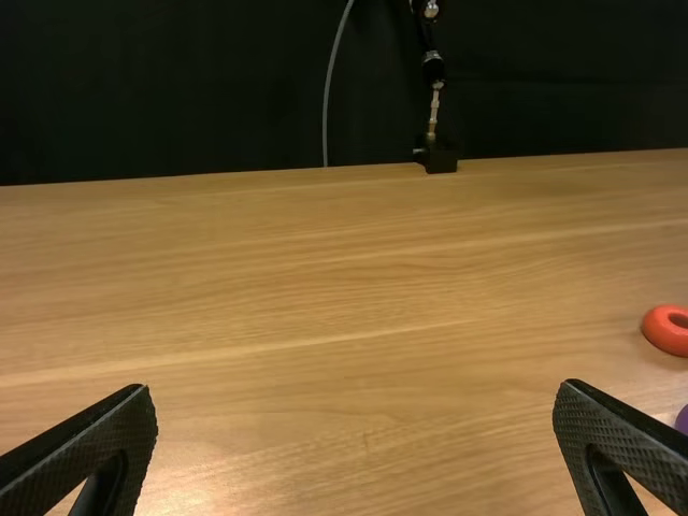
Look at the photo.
Query: Point column 375, row 447 and point column 337, row 157: which is further from the camera? Answer in a sentence.
Result: Point column 337, row 157 is the more distant one.
Query: How far is point column 215, row 132 from point column 375, row 447? A rough figure will do. Tell me briefly.
Result: About 53cm, straight-line.
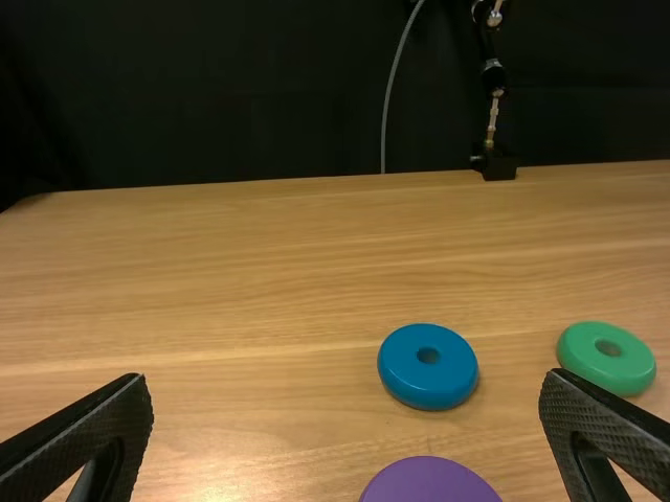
Query: Point column 561, row 224 and point column 287, row 49: which is further from the camera? Answer in a sentence.
Result: Point column 287, row 49 is the more distant one.
Query: How far is point column 163, row 413 from point column 67, row 66? A rough figure will do. Tell me briefly.
Result: About 56cm, straight-line.
